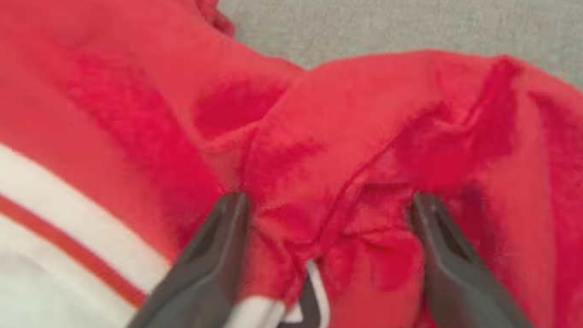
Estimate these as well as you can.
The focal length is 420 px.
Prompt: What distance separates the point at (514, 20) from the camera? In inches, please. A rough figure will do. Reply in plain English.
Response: The camera is separated from the point at (514, 20) by 7 inches.

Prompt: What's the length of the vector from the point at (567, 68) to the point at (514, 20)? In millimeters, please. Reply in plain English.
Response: Measured point to point, the point at (567, 68) and the point at (514, 20) are 32 millimeters apart.

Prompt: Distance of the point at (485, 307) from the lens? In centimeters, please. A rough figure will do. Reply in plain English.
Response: The z-distance from the camera to the point at (485, 307) is 7 centimeters.

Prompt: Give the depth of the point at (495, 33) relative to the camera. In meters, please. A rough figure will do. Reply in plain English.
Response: The range from the camera to the point at (495, 33) is 0.17 meters.

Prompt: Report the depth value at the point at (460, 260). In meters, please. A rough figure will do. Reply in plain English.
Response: In camera coordinates, the point at (460, 260) has a depth of 0.08 meters.

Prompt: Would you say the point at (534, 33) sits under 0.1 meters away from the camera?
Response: no

